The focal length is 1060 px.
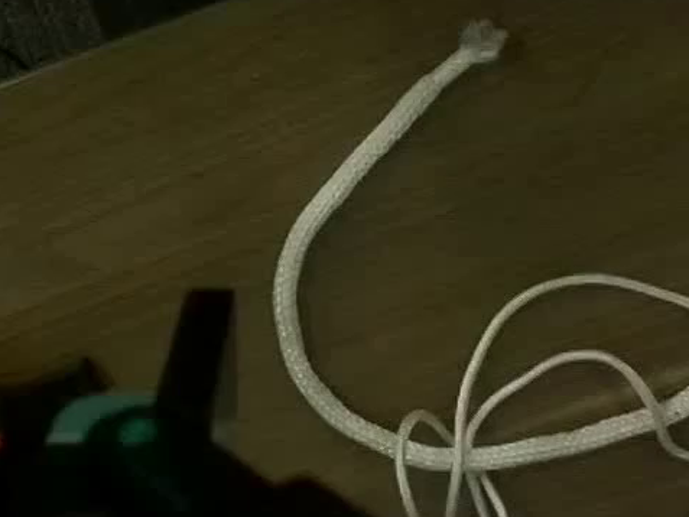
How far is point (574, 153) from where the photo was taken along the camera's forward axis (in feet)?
1.911

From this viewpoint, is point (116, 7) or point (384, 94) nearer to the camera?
point (384, 94)

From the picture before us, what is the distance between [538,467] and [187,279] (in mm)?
239

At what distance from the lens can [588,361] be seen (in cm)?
62.6

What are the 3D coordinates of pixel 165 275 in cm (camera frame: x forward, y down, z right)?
(60.0, 0.9, -10.2)

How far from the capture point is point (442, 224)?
595 mm

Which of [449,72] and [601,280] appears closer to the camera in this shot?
[449,72]

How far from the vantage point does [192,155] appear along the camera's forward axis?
0.577 m

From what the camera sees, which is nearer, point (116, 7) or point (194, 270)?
point (194, 270)

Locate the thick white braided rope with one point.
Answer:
(572, 442)

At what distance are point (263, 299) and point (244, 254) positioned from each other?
1.15 inches

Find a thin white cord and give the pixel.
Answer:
[594, 279]

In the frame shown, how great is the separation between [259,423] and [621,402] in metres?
0.214

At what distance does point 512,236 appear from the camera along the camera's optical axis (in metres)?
0.598

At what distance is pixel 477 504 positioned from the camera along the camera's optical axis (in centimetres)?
65.1

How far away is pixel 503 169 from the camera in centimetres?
58.5

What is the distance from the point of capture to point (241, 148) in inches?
22.68

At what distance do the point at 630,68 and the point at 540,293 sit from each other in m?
0.136

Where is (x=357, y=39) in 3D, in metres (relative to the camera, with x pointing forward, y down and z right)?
(0.557, -0.117, 0.007)
